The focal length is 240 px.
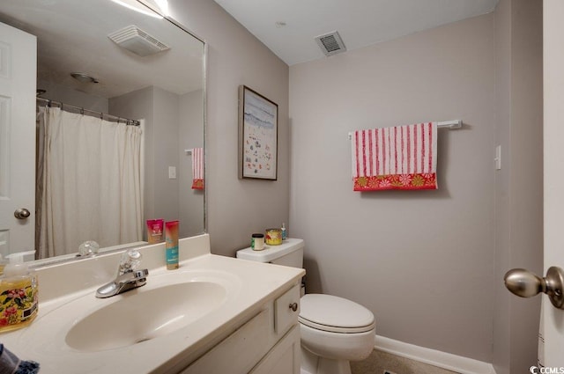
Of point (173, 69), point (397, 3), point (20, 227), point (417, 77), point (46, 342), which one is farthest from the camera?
point (417, 77)

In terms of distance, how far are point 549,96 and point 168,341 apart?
85cm

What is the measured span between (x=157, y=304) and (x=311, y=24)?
5.53ft

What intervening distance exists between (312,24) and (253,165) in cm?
95

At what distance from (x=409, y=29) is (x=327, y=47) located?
20.8 inches

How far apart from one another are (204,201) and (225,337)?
0.76 metres

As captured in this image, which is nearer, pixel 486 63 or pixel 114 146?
pixel 114 146

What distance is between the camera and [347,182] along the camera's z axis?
5.91ft

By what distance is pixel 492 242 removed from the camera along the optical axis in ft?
4.65

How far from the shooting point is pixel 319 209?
6.26 ft

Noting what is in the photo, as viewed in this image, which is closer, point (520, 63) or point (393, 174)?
point (520, 63)

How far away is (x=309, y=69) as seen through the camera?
195 cm

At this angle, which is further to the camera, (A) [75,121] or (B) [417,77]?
(B) [417,77]

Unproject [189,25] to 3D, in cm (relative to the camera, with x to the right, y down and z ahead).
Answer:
(-45, -80, 120)

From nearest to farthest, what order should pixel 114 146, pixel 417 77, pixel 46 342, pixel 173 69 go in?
pixel 46 342 < pixel 114 146 < pixel 173 69 < pixel 417 77

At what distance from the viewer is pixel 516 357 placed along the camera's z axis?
3.84 ft

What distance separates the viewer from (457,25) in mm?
1497

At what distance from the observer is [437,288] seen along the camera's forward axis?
154cm

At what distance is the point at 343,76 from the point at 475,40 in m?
0.79

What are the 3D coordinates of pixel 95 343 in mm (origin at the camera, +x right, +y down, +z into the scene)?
(-489, 412, 639)

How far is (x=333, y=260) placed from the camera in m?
1.85

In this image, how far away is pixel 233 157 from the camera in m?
1.46

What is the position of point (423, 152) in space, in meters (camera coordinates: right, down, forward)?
(0.88, -0.21, 1.51)
